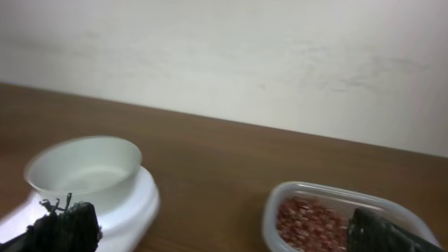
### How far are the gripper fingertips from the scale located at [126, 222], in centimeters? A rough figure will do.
Roughly 24 centimeters.

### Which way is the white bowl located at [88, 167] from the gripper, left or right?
I'd say left.

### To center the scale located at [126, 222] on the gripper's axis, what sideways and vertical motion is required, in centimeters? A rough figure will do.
In the gripper's frame, pointing the fingers straight at the scale located at [126, 222] calls for a shift of 12 centimeters to the left and 16 centimeters down.

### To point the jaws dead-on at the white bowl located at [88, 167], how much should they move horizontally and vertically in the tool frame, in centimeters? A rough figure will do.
It's 19 centimeters to the left and 13 centimeters down.

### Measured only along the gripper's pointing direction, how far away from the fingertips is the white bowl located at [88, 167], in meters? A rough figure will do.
That'd be 0.23 meters.

